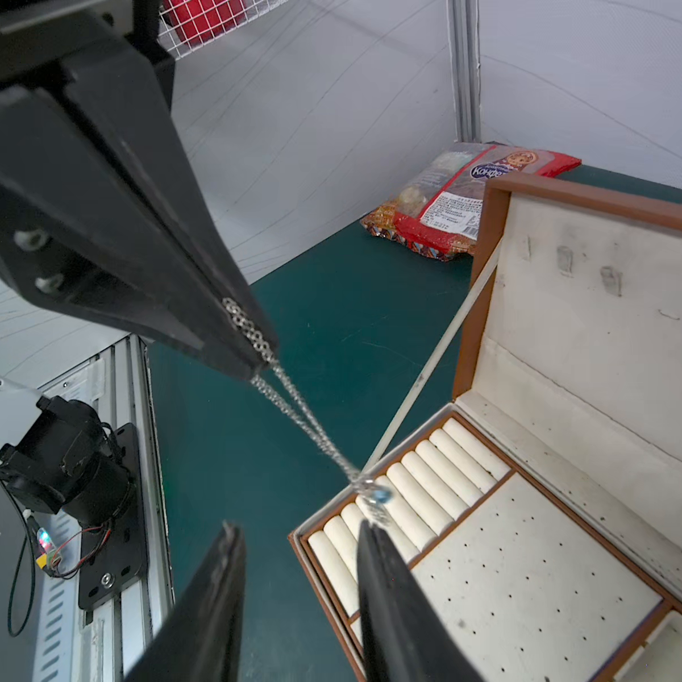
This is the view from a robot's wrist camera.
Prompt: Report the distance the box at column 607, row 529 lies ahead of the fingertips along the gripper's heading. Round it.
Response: 10 centimeters.

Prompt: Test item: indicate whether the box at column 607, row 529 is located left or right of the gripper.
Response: Right.

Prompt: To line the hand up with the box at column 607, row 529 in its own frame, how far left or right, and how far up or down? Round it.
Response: Right 19 centimeters, then down 12 centimeters.

